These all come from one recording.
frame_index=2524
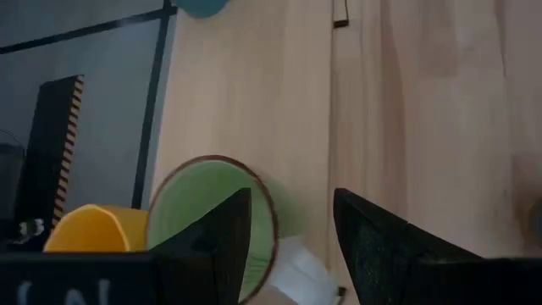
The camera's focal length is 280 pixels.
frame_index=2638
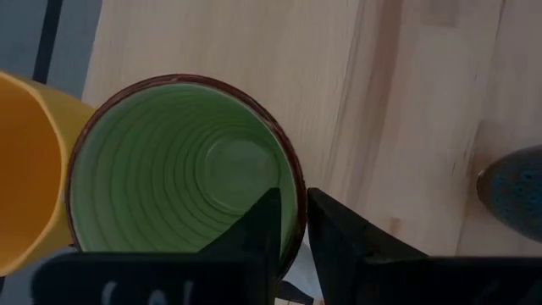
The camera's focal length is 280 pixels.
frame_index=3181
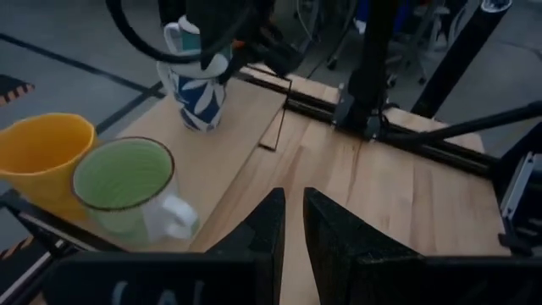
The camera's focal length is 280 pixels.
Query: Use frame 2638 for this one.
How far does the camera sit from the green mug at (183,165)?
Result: 0.5 feet
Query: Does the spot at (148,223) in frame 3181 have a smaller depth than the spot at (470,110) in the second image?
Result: yes
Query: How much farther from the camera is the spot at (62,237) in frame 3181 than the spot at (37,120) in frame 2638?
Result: 0.5 feet
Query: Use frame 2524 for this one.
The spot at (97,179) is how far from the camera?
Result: 5.7 feet
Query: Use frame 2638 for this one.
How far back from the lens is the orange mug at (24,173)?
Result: 0.5 feet
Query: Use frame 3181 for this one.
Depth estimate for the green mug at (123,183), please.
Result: 0.9 feet
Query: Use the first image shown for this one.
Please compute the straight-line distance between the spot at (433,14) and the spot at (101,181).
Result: 6.3 feet
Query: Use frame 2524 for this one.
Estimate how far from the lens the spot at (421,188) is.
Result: 1.1 feet
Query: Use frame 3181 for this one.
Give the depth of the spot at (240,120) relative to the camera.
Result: 1.6 feet
